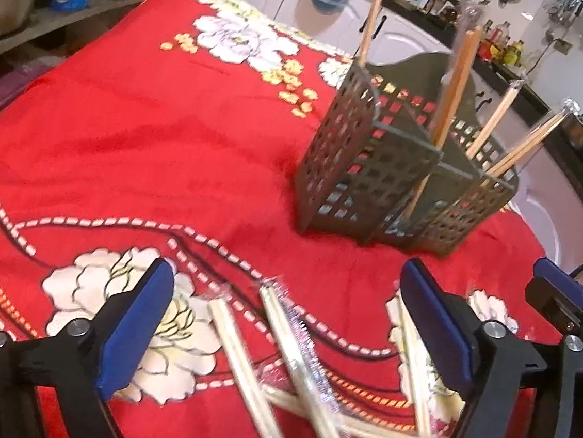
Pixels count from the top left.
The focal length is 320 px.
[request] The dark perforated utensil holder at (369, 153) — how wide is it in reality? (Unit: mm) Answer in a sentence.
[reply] Width-wise, the dark perforated utensil holder at (369, 153) comes in at 87 millimeters.
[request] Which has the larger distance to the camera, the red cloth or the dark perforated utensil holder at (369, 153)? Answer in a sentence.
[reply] In this photo, of the red cloth and the dark perforated utensil holder at (369, 153), the more distant one is the red cloth.
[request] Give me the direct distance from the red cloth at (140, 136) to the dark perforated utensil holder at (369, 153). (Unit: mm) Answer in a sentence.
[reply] The direct distance between the red cloth at (140, 136) and the dark perforated utensil holder at (369, 153) works out to 174 millimeters.
